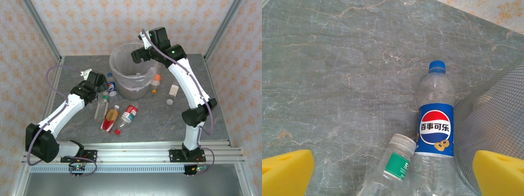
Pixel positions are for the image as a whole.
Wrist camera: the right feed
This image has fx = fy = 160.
the surface at (502, 136) depth: 18.1 centimetres
which nearer the bin at (495, 118) vs the blue-labelled bottle at (435, 130): the bin
the bin at (495, 118) ↔ the blue-labelled bottle at (435, 130) distance: 7.8 centimetres
direct distance the surface at (382, 35)–the surface at (364, 97): 15.1 centimetres
the surface at (320, 59) to the surface at (339, 144) dist: 16.7 centimetres
